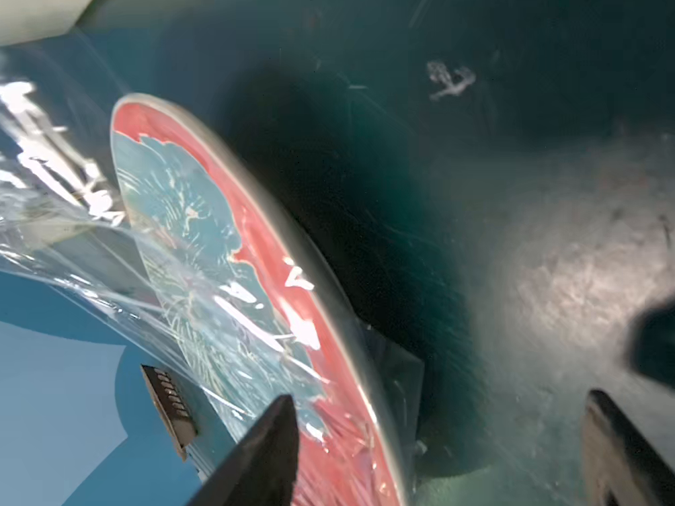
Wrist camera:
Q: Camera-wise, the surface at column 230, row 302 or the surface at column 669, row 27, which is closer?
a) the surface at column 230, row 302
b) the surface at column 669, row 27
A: b
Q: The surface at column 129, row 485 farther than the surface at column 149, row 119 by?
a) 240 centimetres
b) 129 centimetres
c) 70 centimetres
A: c
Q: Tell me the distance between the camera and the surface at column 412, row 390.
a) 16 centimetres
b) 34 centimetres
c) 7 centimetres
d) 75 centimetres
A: a
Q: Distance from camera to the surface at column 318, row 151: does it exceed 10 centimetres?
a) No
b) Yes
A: b
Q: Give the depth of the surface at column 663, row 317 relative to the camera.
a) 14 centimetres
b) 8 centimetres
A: b
